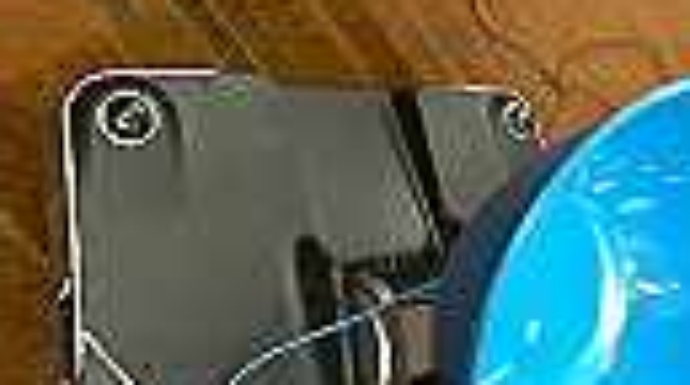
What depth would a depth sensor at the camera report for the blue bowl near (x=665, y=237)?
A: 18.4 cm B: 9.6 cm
A: 18.4 cm
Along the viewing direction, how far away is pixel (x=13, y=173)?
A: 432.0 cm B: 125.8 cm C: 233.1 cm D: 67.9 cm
D: 67.9 cm
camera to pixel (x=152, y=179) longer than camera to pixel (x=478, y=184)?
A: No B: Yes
A: No
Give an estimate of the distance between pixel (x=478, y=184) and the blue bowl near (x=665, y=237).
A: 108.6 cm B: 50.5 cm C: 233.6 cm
B: 50.5 cm
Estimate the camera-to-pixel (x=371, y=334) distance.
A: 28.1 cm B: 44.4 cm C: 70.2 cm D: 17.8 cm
B: 44.4 cm
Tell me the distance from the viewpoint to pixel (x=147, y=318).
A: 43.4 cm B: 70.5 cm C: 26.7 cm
A: 43.4 cm
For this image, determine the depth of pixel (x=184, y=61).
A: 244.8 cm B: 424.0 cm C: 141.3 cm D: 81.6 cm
D: 81.6 cm
